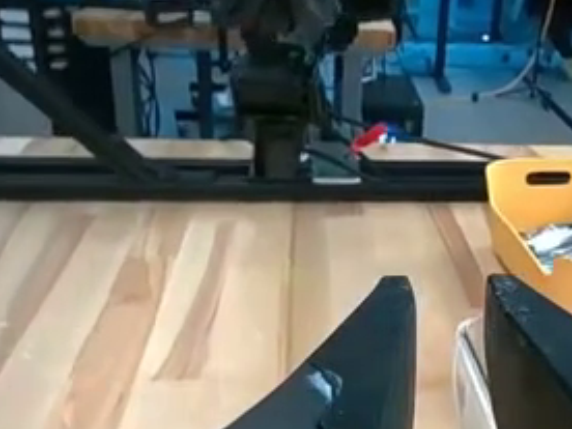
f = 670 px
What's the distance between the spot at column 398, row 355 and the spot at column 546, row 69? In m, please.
4.552 m

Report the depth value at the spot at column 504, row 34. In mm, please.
4149 mm

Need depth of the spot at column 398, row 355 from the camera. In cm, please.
7.7 cm

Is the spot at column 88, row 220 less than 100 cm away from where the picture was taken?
yes

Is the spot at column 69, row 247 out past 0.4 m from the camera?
yes

